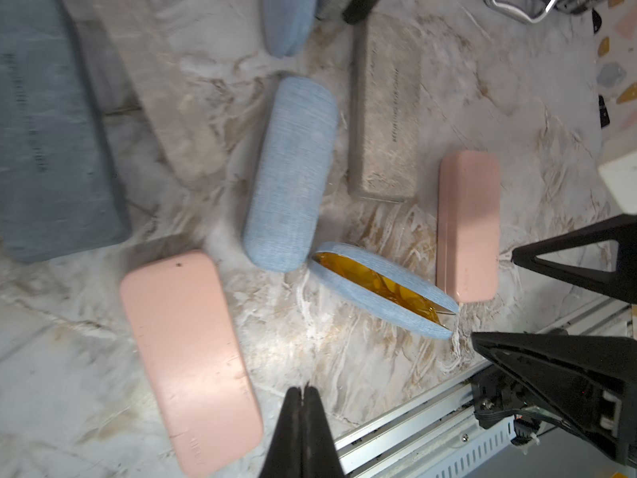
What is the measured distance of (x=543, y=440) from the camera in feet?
1.356

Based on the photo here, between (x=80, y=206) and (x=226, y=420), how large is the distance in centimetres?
17.7

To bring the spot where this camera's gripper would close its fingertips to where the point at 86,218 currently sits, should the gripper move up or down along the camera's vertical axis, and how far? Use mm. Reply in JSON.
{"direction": "up", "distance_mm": 65}

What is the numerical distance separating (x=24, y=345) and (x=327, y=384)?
248 mm

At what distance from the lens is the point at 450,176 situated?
12.26 inches

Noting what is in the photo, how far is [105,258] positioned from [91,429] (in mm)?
124

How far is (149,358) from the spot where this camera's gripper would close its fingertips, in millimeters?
148

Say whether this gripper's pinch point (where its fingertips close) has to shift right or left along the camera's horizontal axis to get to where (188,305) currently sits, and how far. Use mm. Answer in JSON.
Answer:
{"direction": "left", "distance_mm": 92}

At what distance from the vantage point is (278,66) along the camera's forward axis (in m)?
0.250

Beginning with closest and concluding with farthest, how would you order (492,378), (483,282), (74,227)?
(74,227)
(483,282)
(492,378)

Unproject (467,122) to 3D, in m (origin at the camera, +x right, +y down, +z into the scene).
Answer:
(0.185, -0.135, 0.348)

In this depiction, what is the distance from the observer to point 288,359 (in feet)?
0.838

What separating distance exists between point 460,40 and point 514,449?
20.35 inches

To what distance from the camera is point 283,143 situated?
216 millimetres

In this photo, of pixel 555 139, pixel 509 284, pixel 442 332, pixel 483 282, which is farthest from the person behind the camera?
pixel 555 139

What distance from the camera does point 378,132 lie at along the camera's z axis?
10.00 inches

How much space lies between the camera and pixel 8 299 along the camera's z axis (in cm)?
17.4

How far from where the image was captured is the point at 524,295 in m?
0.398

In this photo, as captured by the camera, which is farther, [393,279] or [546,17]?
[546,17]

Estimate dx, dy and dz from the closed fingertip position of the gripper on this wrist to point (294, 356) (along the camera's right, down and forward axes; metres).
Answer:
(-0.019, 0.055, 0.164)

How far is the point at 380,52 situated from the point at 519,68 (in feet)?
0.838

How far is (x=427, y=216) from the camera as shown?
32.4 cm

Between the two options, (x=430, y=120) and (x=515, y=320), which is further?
(x=515, y=320)

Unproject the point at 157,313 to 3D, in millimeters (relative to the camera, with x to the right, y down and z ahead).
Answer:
(-115, 50, 185)

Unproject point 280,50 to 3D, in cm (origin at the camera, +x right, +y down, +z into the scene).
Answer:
(-3.4, -15.5, 23.8)

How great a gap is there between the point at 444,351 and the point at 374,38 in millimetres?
332

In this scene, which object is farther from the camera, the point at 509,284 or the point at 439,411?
the point at 509,284
